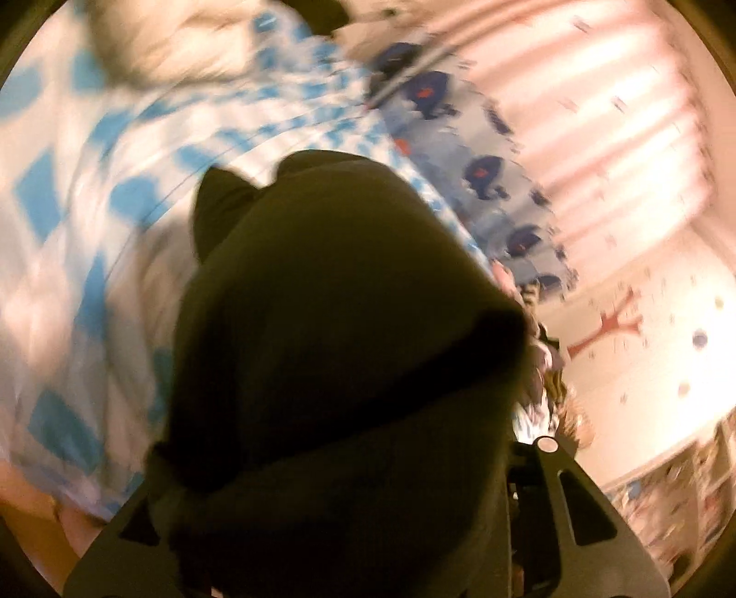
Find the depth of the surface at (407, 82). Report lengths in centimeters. ~83.6 cm
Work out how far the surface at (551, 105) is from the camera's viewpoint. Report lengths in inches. ~31.5 in
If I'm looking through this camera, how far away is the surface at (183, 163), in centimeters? ~22.2 cm
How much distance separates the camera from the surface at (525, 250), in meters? ~1.324 m
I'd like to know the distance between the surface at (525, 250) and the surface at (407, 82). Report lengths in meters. ~1.009 m
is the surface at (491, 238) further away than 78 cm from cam yes
